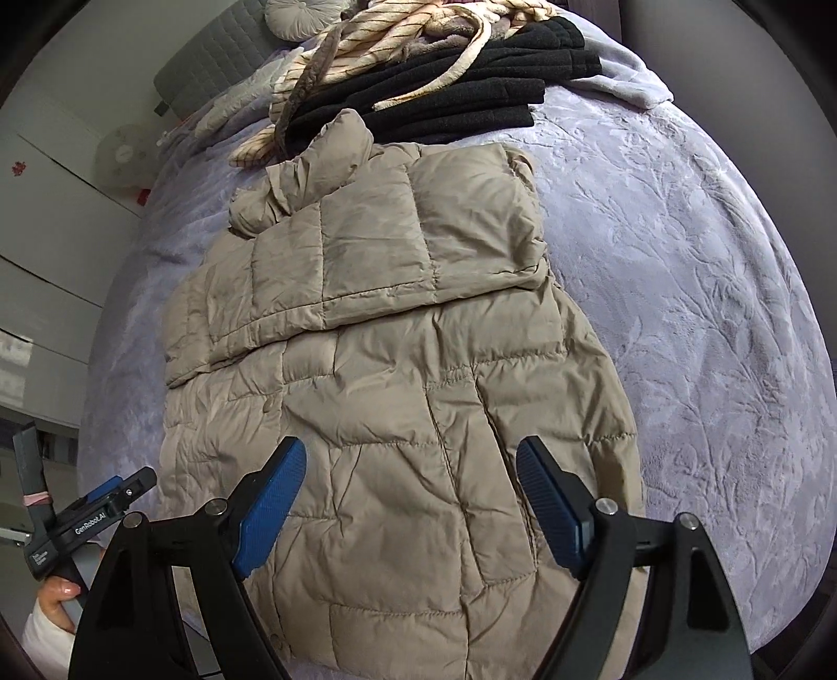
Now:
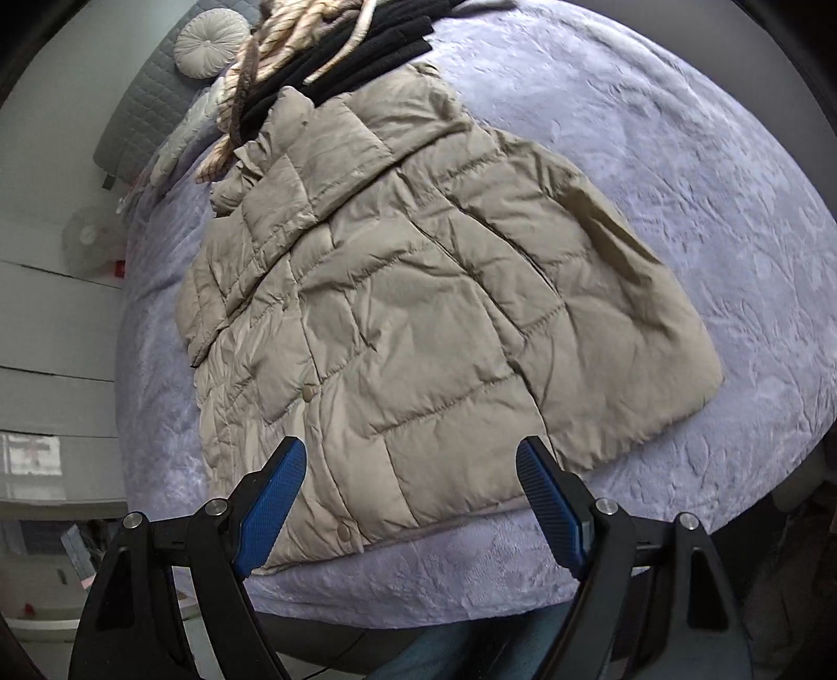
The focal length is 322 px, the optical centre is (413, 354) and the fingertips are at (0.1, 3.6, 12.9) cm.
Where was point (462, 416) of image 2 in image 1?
[401, 627]
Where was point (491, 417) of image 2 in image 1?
[426, 638]
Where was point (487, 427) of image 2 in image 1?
[419, 643]
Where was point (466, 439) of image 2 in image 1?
[399, 644]
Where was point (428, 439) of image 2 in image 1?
[366, 629]
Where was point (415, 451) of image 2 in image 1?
[353, 632]
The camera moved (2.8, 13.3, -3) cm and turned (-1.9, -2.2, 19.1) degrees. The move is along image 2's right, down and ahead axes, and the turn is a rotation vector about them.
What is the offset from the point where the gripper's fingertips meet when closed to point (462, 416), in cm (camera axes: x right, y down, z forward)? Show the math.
In image 1: (401, 627)
Lens distortion: too large to triangulate
Depth by eye ≈ 20.3 cm
Right of the camera = (x - centre x) × depth / focal length = (462 - 413) × 20.3 / 322 = 3.1 cm
Down from the camera = (y - centre y) × depth / focal length = (416 - 354) × 20.3 / 322 = 3.9 cm
From the fingertips = (right, down, depth) - fingertips = (3.1, 3.9, 20.3) - (0.1, 3.6, 12.9) = (3.0, 0.3, 7.4) cm
Between the fingers? no
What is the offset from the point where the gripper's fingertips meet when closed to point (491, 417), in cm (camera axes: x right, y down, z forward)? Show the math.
In image 1: (426, 638)
Lens distortion: too large to triangulate
Depth by eye ≈ 19.5 cm
Right of the camera ≈ 4.9 cm
Down from the camera ≈ 3.9 cm
From the fingertips = (right, down, depth) - fingertips = (4.9, 3.9, 19.5) - (0.1, 3.6, 12.9) = (4.8, 0.3, 6.6) cm
Between the fingers? no
